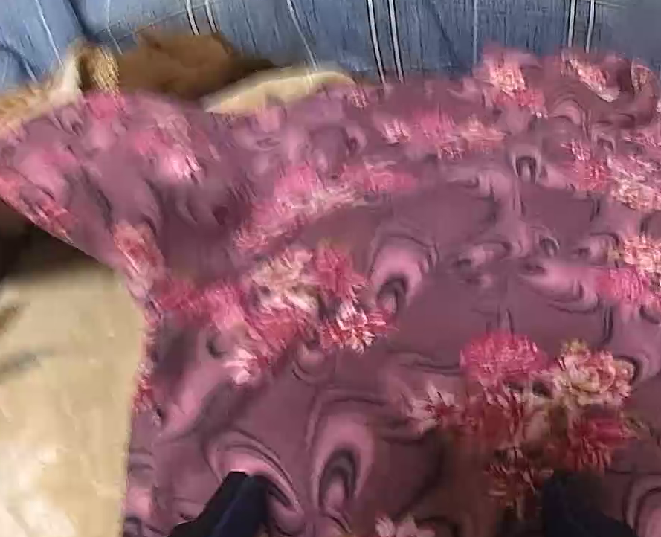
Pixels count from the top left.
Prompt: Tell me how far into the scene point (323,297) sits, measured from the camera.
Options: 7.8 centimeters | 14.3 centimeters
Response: 14.3 centimeters

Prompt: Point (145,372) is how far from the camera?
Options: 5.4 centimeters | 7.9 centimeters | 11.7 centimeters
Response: 11.7 centimeters

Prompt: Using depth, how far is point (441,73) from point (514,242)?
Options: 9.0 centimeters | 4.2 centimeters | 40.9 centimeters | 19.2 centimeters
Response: 19.2 centimeters

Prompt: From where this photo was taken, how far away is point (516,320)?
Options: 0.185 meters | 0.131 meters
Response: 0.131 meters

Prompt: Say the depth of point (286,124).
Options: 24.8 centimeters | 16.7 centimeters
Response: 24.8 centimeters

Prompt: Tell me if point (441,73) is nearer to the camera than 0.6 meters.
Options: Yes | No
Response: Yes

